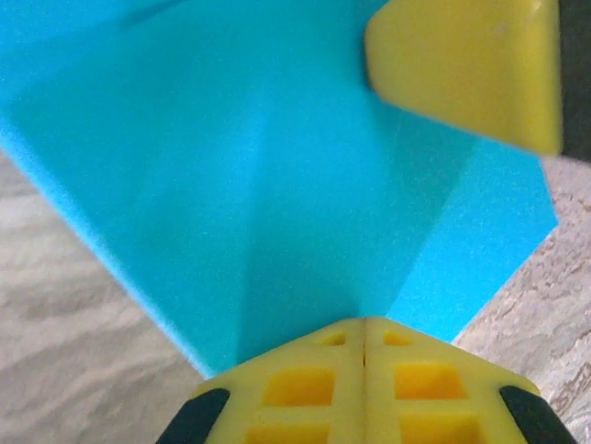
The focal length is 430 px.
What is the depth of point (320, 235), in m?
0.085
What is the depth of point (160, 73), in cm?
6.5
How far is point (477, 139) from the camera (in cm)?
10.5
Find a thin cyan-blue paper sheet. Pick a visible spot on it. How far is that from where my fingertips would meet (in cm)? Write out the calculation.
Where the fingertips would meet: at (360, 342), depth ≈ 9.3 cm
Thin cyan-blue paper sheet: at (188, 105), depth ≈ 6.8 cm
Ahead = object depth - fingertip depth = 6.8 - 9.3 = -2.5 cm
Right of the fingertips ≈ -2.8 cm
Down from the fingertips ≈ -4.7 cm
Distance = √(ahead² + right² + down²) = √((-2.5)² + (-2.8)² + (-4.7)²) = 6.0 cm
